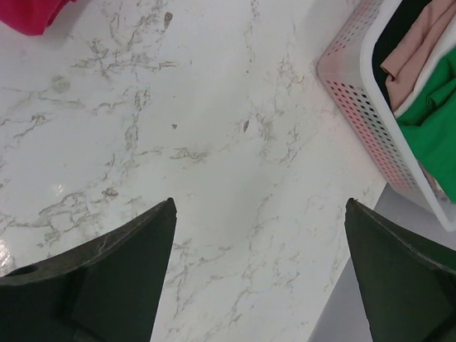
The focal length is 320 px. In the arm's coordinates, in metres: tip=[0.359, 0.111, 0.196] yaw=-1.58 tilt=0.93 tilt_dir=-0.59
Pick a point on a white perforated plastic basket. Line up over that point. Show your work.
White perforated plastic basket: pixel (344, 65)
Spot straight below the gripper: (142, 164)
Error right in the picture ≈ 0.187 m
Error up in the picture ≈ 0.096 m
Picture right, in the arm's axes = (cos(yaw), sin(yaw)) = (cos(-1.58), sin(-1.58)) = (-0.009, -1.000)
Picture up, in the arm's axes = (-sin(yaw), cos(yaw)) = (1.000, -0.009)
Move = error right × picture right + error up × picture up = 0.187 × (-0.009, -1.000) + 0.096 × (1.000, -0.009) = (0.094, -0.188) m
New position = tip + move = (0.359, 0.111) + (0.094, -0.188) = (0.453, -0.077) m
Distance to move = √(0.094² + (-0.188)²) = 0.210 m
Lined up to begin with (within 0.02 m)? 0.210 ≥ 0.02, so no
